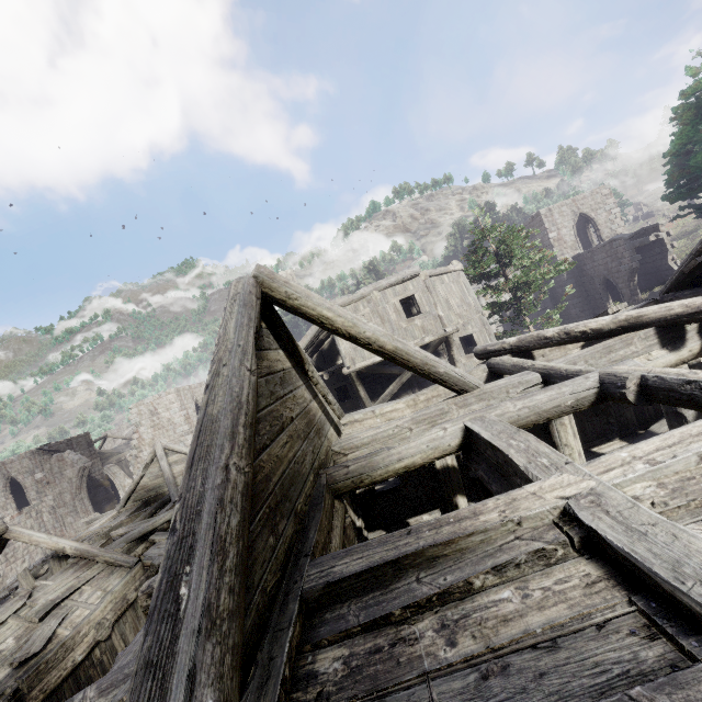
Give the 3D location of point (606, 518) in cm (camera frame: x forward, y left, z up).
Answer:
(231, -168, -110)

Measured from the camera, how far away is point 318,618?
2.58 m

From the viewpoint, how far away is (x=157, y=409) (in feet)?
98.8

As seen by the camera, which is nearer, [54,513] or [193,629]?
[193,629]

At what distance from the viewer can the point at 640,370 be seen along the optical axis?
14.5 feet

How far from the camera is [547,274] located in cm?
1727

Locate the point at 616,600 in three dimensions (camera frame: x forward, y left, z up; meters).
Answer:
(1.91, -1.44, -1.36)

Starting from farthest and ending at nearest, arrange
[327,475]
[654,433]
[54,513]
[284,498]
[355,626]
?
[54,513], [654,433], [327,475], [284,498], [355,626]

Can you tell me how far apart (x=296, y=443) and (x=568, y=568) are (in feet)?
10.6

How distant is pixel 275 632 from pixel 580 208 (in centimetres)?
3563

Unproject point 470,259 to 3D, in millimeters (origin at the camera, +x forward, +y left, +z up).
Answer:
(20672, -7009, 5394)

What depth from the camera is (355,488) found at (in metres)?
5.04

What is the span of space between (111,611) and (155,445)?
38.7ft

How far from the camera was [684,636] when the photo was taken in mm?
1601

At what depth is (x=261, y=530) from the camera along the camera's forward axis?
9.34ft

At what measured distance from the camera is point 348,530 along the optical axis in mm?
5215

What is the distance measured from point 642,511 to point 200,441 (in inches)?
117

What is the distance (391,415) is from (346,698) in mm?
7233

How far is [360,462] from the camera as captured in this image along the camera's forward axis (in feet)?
16.5

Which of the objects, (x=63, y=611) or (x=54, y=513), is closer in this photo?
(x=63, y=611)

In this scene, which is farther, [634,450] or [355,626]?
[634,450]

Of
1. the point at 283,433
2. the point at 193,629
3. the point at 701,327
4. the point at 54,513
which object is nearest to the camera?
the point at 193,629

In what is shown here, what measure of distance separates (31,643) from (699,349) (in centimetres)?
1736
